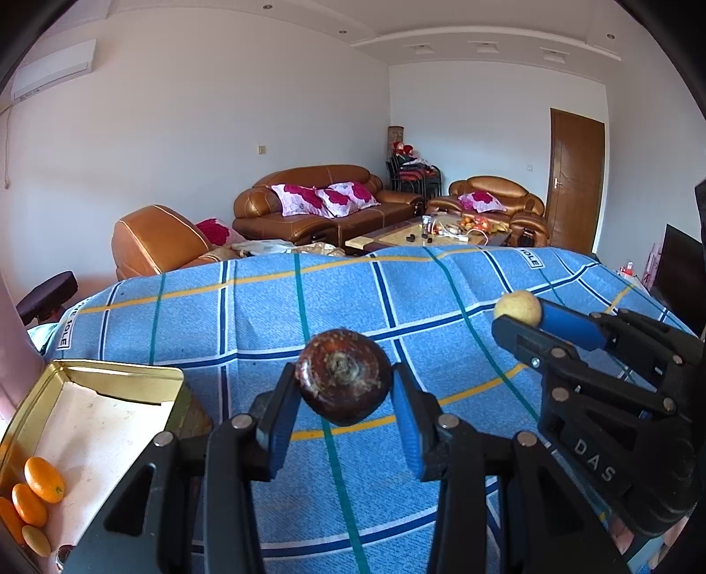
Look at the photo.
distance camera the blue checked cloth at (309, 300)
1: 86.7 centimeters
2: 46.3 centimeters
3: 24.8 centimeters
3: 24.8 centimeters
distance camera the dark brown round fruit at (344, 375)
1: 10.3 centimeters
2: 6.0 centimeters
1: 10.3 centimeters
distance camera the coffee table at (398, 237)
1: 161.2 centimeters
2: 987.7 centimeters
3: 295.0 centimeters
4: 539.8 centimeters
1: 161.2 centimeters
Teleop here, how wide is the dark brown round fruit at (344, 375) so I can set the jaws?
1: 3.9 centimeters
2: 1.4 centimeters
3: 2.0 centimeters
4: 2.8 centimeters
1: 3.9 centimeters
